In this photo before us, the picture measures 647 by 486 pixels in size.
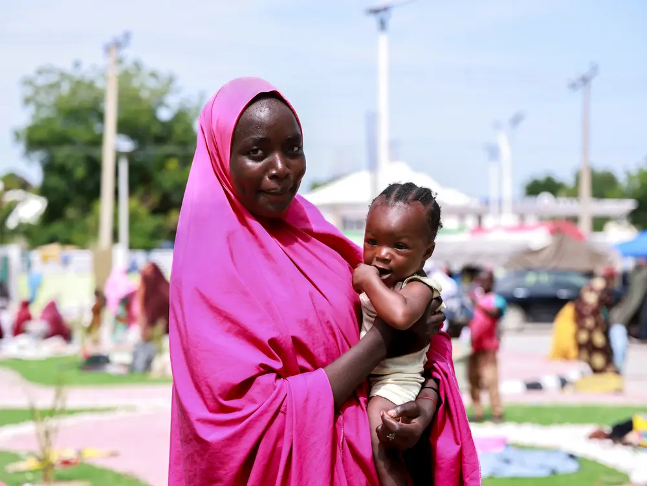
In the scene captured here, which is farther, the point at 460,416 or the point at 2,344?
the point at 2,344

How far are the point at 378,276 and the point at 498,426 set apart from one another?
7895mm

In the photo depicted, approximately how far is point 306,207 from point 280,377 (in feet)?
2.12

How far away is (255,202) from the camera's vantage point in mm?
2484

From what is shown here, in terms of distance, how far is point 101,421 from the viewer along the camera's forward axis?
10.7 m

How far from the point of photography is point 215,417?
7.44 ft

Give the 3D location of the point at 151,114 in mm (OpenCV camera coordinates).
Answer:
(-9934, -7465, 53031)

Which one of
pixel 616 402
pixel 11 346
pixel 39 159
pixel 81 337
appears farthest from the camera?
pixel 39 159

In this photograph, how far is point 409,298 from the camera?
96.0 inches

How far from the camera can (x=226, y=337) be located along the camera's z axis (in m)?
2.32

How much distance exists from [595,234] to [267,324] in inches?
1954

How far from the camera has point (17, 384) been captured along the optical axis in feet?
47.5

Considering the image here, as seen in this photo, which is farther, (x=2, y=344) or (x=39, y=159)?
(x=39, y=159)

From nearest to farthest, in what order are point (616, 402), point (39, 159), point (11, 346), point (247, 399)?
point (247, 399) < point (616, 402) < point (11, 346) < point (39, 159)

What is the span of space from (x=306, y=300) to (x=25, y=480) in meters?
6.10

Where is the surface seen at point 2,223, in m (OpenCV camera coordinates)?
(-18.05, -1.07, 51.53)

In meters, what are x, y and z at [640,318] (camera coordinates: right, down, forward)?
(6.89, 1.64, 19.91)

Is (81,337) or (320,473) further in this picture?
(81,337)

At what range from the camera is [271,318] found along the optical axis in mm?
2338

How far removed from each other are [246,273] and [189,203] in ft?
0.96

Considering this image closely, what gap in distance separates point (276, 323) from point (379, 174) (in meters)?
14.3

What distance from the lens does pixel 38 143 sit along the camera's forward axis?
51531 mm

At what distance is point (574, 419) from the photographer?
1051cm
